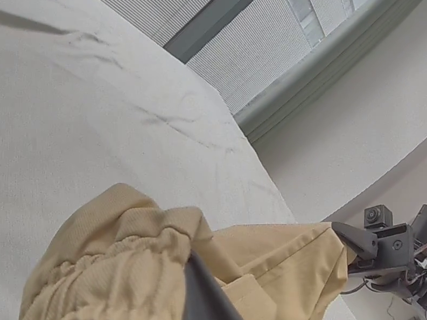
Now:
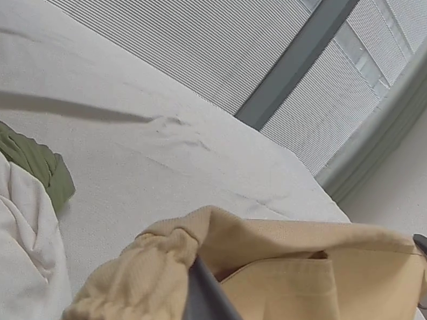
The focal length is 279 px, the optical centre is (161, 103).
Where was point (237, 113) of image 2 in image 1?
[166, 44]
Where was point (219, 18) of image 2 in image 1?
out of view
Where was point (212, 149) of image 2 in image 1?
[126, 67]
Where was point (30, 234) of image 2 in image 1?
out of view
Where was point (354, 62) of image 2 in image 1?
[287, 13]
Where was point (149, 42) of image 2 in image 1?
out of view
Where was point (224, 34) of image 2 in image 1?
out of view
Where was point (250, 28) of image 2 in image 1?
out of view
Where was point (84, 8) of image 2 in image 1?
out of view
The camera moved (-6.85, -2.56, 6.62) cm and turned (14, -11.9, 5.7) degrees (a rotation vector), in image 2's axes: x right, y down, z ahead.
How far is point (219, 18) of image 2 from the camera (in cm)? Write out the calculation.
Same point in image 1: out of view, so can't triangulate
Depth: about 124.1 cm
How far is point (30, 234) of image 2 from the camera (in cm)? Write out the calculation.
Same point in image 1: out of view, so can't triangulate
Depth: about 17.8 cm
